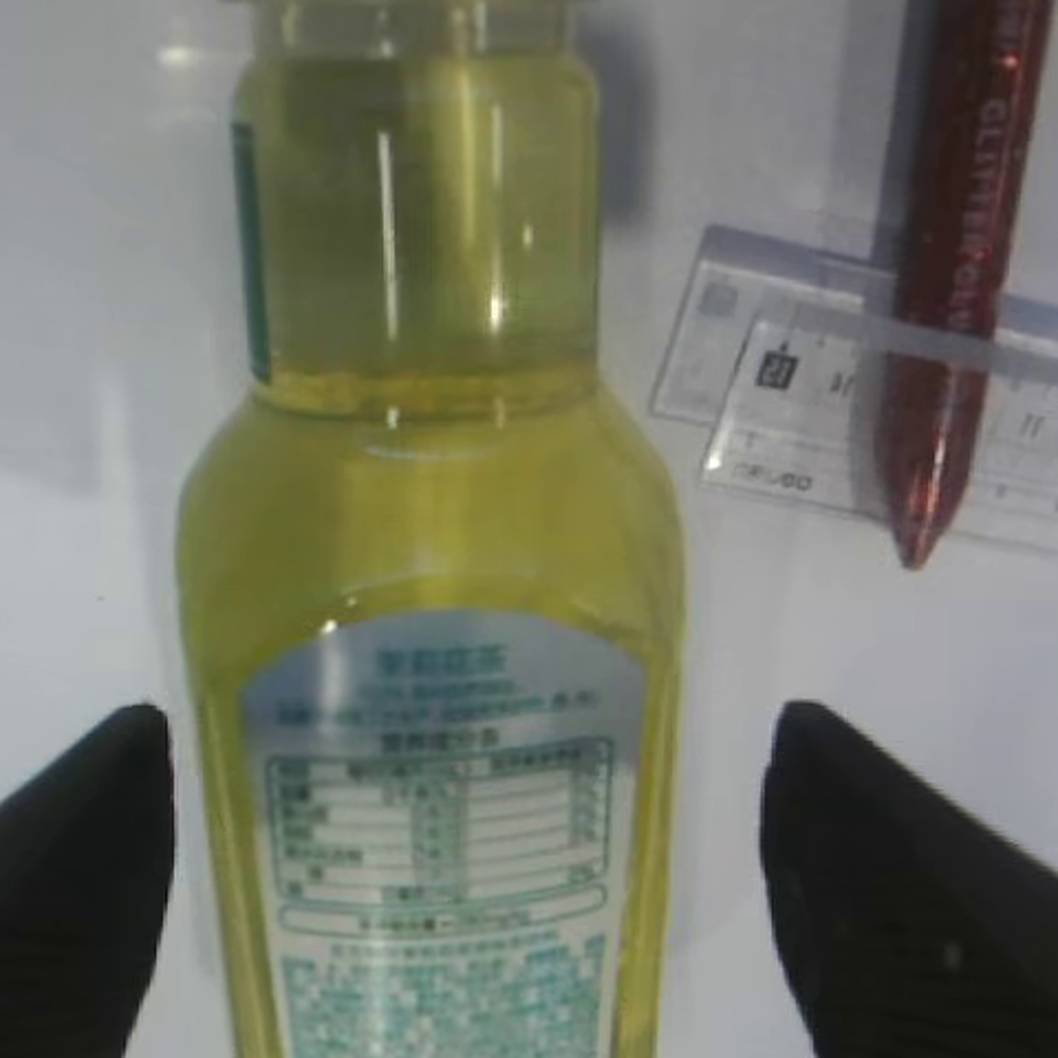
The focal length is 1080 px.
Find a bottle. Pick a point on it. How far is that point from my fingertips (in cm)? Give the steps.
Where the fingertips would meet: pixel (471, 779), depth ≈ 12.0 cm
Bottle: pixel (428, 549), depth ≈ 11.0 cm
Forward = object depth - fingertip depth = 11.0 - 12.0 = -1.0 cm
Right of the fingertips ≈ -0.5 cm
Down from the fingertips ≈ -2.6 cm
Straight-line distance = sqrt(forward^2 + right^2 + down^2) = sqrt((-1.0)^2 + (-0.5)^2 + (-2.6)^2) = 2.8 cm
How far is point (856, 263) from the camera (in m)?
0.16
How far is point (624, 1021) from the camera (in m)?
0.14
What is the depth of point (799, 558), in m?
0.18
